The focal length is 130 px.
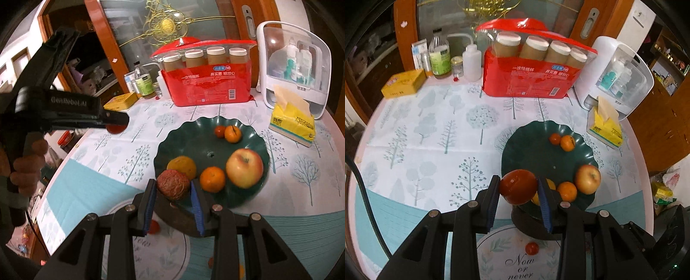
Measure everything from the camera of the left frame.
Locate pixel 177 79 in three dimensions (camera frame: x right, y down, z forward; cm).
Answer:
(1.3, -21.3, 37.2)

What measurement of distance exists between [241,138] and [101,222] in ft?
0.989

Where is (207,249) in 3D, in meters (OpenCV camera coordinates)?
(0.055, 0.161, 0.157)

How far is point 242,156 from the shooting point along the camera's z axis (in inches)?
7.44

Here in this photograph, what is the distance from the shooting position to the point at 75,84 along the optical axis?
94.8cm

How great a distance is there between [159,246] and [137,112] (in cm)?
50.3

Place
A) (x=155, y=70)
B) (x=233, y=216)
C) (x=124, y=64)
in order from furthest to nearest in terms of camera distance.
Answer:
(x=124, y=64)
(x=155, y=70)
(x=233, y=216)

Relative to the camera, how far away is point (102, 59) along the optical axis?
143.6 cm

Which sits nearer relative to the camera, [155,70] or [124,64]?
[155,70]

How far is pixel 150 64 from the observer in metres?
0.499

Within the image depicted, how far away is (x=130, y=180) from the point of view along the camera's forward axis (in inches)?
11.68

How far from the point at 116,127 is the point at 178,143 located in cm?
18.0

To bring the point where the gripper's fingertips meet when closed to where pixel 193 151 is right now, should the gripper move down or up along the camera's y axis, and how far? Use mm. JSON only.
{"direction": "up", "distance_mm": 30}

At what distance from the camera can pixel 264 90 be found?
0.304 m

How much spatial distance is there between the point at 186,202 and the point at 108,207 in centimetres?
18.6

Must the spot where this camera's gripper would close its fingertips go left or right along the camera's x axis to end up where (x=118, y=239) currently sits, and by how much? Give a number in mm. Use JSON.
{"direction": "left", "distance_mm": 29}

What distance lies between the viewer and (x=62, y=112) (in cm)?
7.2

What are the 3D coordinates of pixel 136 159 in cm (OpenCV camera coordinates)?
(-9.8, 3.0, 34.3)

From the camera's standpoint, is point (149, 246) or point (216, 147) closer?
point (149, 246)

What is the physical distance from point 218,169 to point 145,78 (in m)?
0.531

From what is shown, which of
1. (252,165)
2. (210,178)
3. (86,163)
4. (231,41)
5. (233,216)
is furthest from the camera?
(86,163)

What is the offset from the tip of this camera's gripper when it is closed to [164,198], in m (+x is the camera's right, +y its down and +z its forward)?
(-0.016, 0.050, 0.087)

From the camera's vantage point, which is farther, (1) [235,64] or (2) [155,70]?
(2) [155,70]

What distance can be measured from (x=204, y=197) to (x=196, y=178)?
0.532 feet

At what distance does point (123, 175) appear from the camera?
0.316 meters

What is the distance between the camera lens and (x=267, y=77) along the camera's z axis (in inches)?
10.40

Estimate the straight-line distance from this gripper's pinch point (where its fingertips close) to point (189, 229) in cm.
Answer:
9.8
